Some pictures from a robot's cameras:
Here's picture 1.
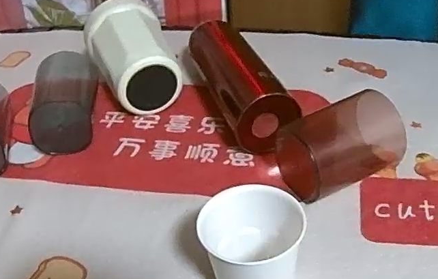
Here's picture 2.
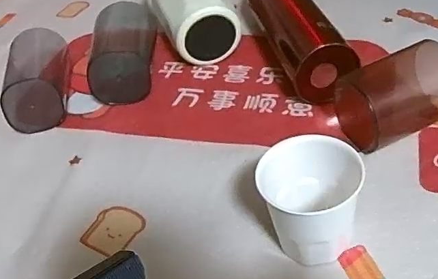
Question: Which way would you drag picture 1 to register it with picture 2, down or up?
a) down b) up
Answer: b) up

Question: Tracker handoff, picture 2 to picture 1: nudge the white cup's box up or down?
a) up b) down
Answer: b) down

